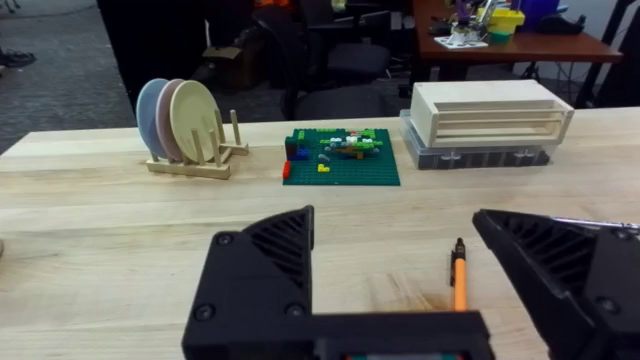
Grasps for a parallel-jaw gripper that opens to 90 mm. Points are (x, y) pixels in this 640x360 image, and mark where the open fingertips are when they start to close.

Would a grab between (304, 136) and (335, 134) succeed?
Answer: No

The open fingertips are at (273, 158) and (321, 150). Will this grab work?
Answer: Yes

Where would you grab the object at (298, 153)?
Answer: [[276, 151], [319, 150]]

